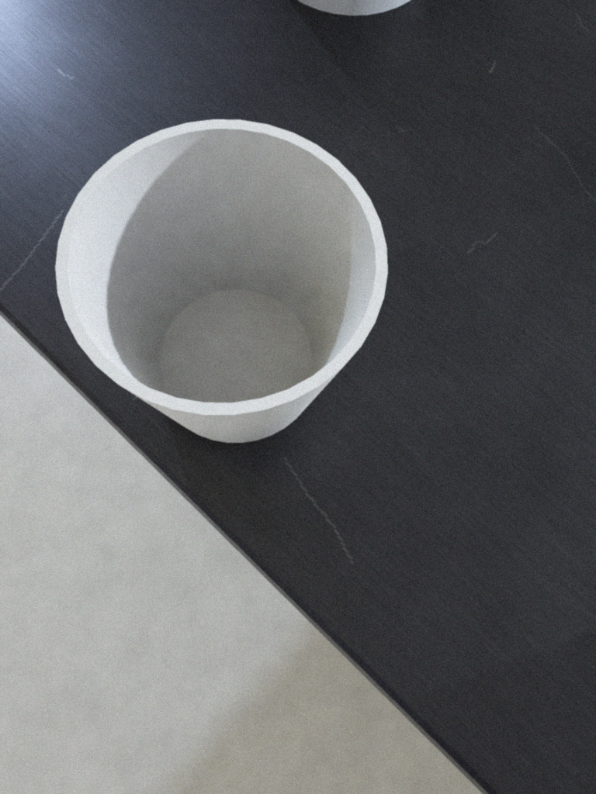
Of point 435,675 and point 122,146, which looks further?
point 122,146

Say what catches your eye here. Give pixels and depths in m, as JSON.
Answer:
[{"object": "cup", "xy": [222, 274], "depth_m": 0.252}]

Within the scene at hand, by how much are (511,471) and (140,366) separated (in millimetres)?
128

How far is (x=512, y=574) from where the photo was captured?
237 mm

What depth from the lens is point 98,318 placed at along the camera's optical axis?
19.7cm

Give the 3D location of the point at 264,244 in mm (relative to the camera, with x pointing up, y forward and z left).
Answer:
(49, 236, 11)

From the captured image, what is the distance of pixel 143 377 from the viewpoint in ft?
0.719

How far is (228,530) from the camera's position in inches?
9.40

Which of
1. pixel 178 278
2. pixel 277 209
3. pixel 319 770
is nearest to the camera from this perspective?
pixel 277 209

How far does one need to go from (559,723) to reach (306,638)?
84.5cm

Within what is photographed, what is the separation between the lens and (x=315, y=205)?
0.686ft

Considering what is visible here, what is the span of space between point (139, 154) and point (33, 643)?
0.973 metres

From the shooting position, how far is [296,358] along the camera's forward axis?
253 mm

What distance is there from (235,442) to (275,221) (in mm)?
74

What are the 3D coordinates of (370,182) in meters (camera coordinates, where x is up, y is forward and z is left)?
(0.083, 0.281, -0.028)

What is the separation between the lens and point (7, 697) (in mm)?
993

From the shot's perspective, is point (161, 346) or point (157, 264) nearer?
point (157, 264)

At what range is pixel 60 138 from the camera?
0.282m
